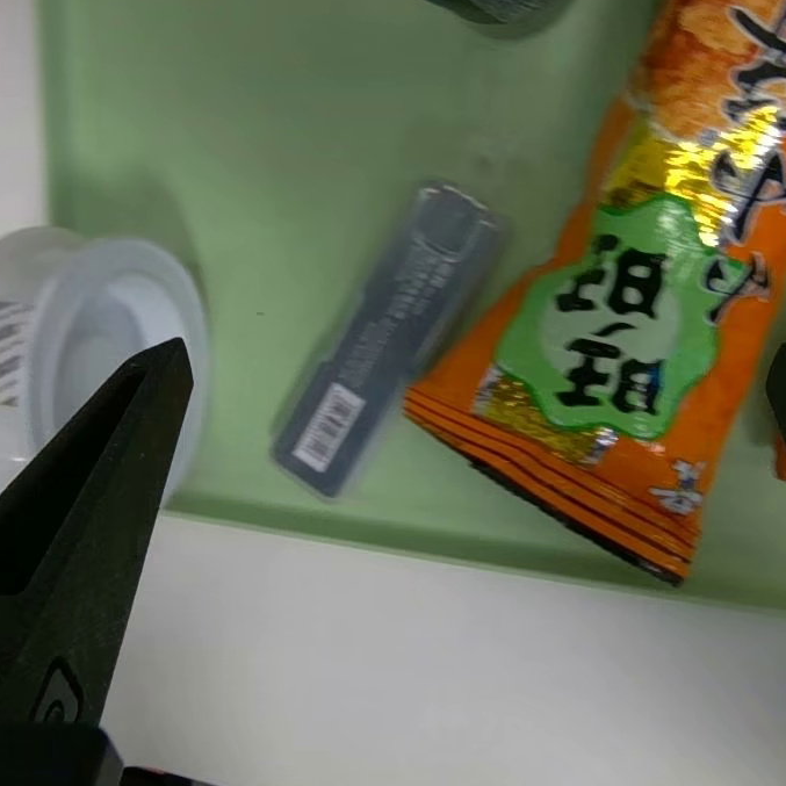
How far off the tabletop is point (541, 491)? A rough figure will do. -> Its height is 0.03 m.
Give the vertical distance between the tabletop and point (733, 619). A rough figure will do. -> Its height is 0.00 m.
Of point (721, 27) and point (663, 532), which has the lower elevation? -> It's point (663, 532).
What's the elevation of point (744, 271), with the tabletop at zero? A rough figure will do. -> It's 0.06 m up.
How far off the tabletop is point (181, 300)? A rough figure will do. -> Its height is 0.03 m.
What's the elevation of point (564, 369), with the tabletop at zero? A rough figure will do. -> Its height is 0.05 m.
